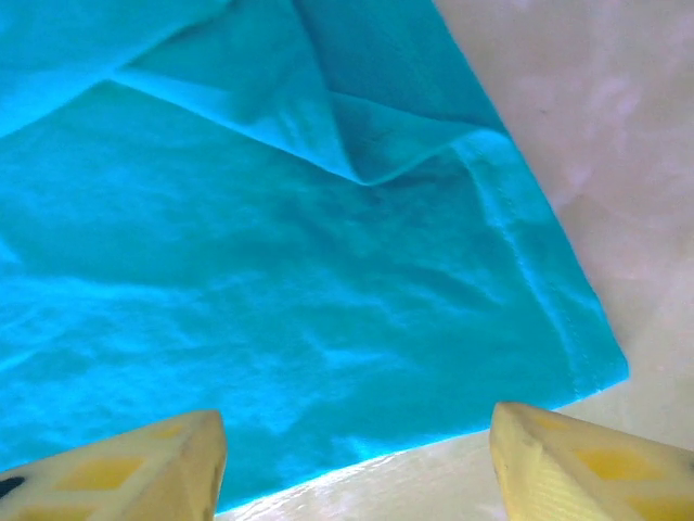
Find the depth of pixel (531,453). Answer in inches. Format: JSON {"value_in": 2.9}
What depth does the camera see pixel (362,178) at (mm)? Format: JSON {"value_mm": 131}
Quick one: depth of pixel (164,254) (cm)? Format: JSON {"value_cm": 15.6}
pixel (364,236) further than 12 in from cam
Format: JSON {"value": false}
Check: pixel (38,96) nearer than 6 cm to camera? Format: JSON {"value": false}
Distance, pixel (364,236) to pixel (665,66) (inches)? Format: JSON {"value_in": 4.1}
